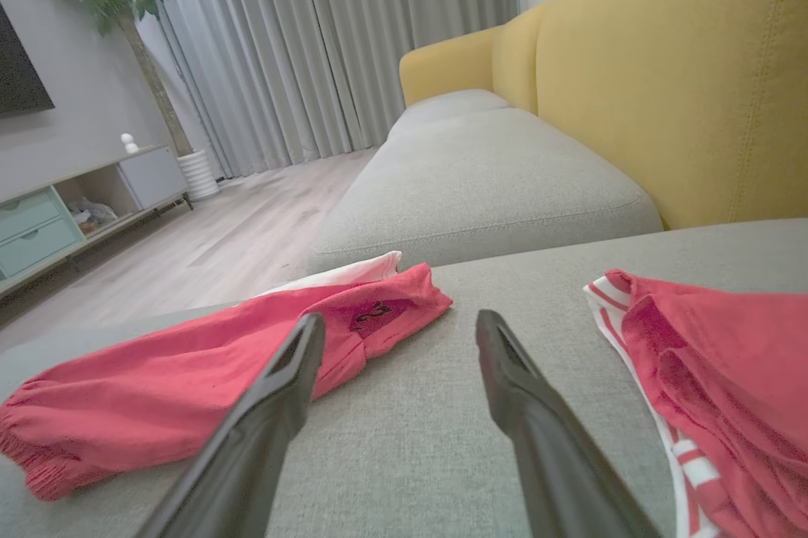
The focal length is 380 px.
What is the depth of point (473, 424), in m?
0.198
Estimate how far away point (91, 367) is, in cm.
25.5
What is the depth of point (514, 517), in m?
0.156
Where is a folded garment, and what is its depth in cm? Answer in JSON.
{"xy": [174, 378], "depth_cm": 23.8}
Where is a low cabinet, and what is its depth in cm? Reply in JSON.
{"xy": [21, 225], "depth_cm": 169.9}
